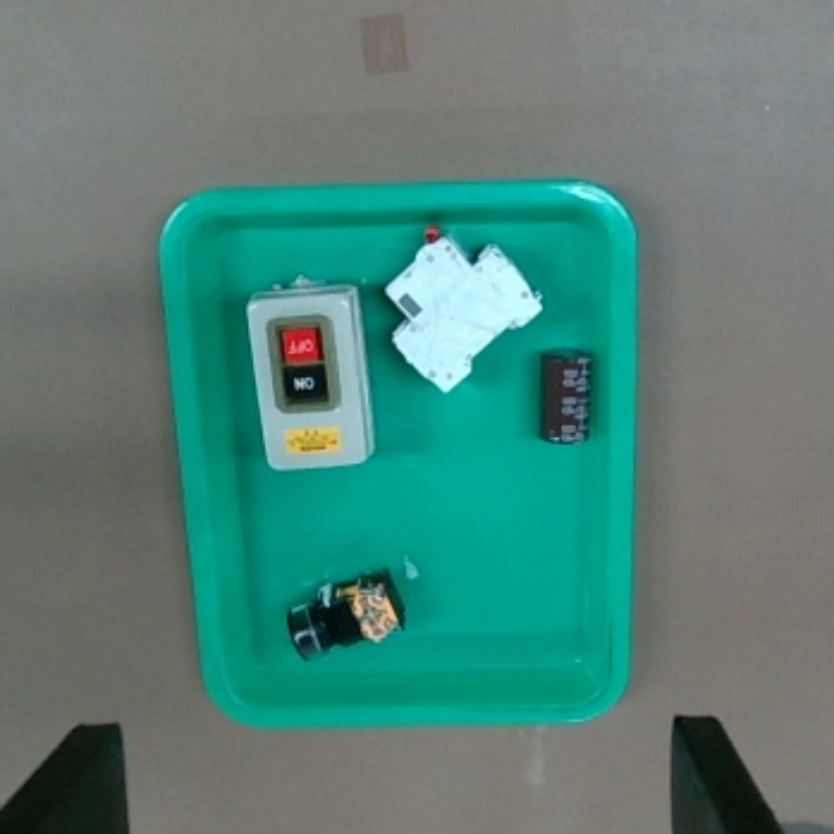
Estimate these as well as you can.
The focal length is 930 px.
> I need to center on the green tray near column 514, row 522. Shift left or right?
right
> how far do the fingers have to go forward to get to the green tray
Use cm.
40.5 cm
